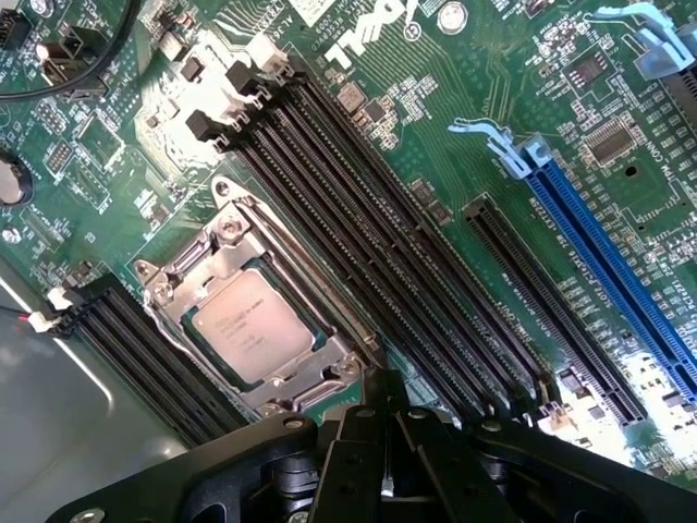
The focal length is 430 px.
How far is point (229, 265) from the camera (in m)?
0.163
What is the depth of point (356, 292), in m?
0.156
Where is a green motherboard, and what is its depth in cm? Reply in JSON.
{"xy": [122, 173], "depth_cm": 16.9}
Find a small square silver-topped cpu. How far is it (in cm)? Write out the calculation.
Position in the image: (251, 326)
Opposite edges: (221, 292), (283, 364)
Size in pixels = √((283 − 221)² + (364 − 292)²) = 95 px
True size ≈ 3.8 cm
Distance = focal length × true size / size in pixels = 430 × 3.8 / 95 = 17.2 cm
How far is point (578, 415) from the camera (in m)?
0.156
